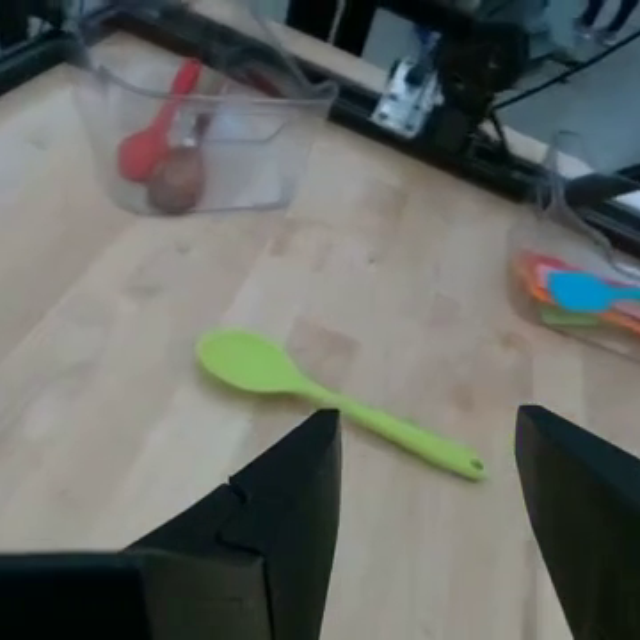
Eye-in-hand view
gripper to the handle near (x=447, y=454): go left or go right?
Right, as far as I can tell.

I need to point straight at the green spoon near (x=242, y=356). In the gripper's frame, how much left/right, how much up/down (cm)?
Move 9.2 cm to the left and 8.7 cm down.

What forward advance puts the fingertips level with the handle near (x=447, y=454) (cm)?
22.2 cm in the pointing direction.

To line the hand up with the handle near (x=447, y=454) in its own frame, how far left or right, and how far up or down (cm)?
In the gripper's frame, pointing the fingers straight at the handle near (x=447, y=454) calls for a shift of 3.8 cm to the right and 14.8 cm down.

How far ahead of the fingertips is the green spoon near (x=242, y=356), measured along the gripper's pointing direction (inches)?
Around 9.4 in to go.

